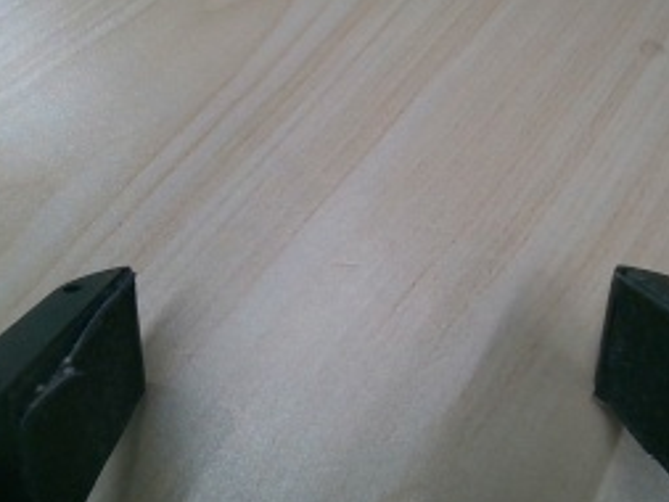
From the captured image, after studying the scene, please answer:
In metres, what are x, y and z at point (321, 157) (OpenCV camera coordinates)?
(-0.003, -0.021, 0.129)

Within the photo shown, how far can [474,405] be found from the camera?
10.3 cm

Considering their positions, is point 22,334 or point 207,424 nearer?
point 22,334

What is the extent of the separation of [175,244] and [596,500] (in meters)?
0.090

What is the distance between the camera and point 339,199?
4.88 inches

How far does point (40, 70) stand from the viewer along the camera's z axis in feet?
0.459

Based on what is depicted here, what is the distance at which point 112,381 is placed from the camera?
3.13 inches

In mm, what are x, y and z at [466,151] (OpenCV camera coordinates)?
(30, -22, 131)

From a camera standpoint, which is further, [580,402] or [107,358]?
[580,402]

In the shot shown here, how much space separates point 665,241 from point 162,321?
104 millimetres

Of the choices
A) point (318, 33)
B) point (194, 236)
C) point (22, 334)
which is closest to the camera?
point (22, 334)

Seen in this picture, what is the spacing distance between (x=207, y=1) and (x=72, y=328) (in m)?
0.113

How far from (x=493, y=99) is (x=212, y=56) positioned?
70mm

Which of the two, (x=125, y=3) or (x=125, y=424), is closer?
(x=125, y=424)

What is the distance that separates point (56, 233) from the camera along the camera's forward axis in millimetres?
118

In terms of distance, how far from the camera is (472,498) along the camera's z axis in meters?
0.096

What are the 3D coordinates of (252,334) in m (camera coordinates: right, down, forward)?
(-0.016, 0.016, 0.108)

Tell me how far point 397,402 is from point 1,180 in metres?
0.097

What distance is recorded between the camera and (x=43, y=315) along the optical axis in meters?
0.073

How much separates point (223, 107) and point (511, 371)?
87 mm

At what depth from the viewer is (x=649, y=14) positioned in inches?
6.14

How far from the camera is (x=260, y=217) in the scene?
0.121 metres

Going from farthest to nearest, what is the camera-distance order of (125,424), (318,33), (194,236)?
(318,33)
(194,236)
(125,424)
